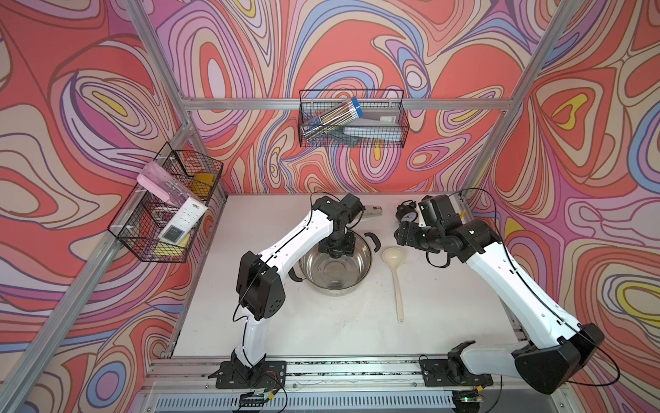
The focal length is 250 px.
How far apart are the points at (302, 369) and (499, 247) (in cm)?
63.7
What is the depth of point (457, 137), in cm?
104.3
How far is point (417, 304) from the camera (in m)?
0.900
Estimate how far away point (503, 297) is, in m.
0.459
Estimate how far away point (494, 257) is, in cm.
46.8
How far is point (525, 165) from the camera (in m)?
0.866
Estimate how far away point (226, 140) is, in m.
1.043
